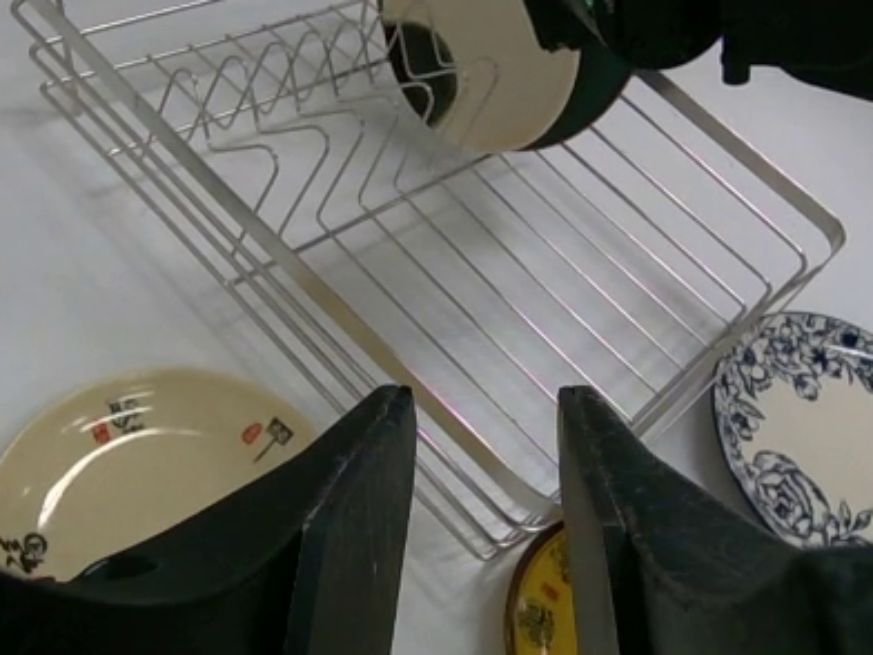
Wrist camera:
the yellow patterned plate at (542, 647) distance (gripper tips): 30.5 cm
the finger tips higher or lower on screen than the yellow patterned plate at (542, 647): higher
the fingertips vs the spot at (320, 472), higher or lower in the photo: higher
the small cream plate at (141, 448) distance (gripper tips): 31.3 cm
